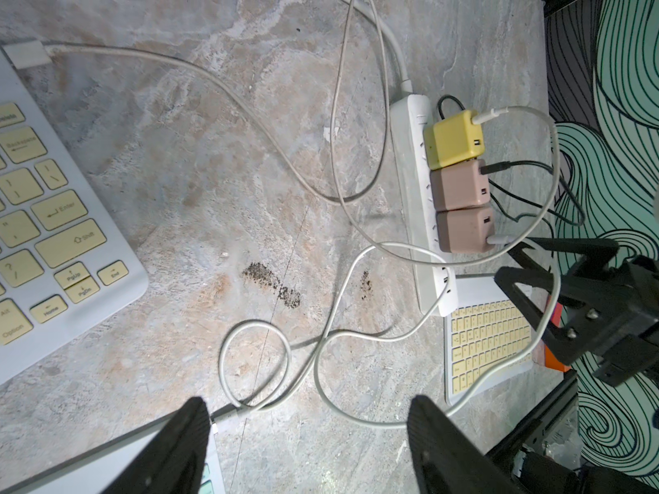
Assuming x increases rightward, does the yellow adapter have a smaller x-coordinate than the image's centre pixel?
no
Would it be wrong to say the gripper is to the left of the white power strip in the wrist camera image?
no
